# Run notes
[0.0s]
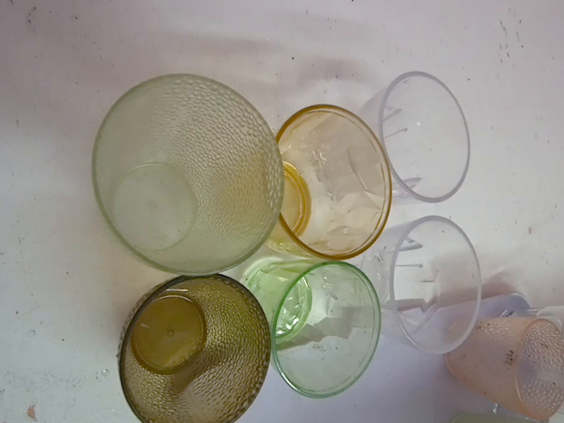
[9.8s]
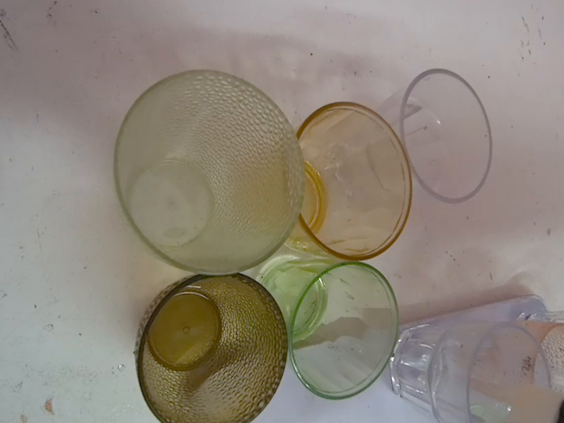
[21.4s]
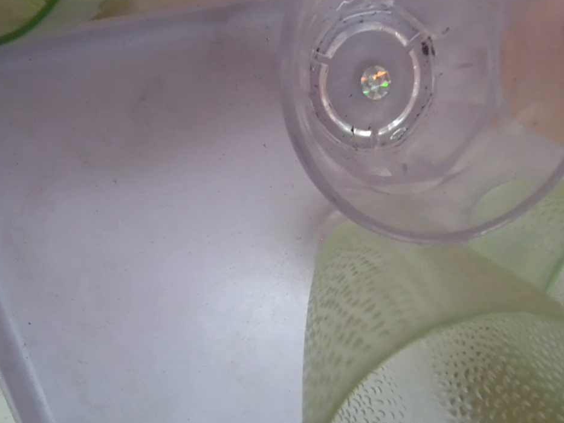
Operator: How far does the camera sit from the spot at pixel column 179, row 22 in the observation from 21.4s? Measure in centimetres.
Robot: 18cm
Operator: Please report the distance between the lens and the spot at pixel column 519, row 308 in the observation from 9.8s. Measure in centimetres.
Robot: 40cm
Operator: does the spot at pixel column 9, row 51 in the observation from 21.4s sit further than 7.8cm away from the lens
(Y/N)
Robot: Y
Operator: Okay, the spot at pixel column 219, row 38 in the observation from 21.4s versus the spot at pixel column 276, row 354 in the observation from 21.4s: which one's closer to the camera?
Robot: The spot at pixel column 219, row 38 in the observation from 21.4s
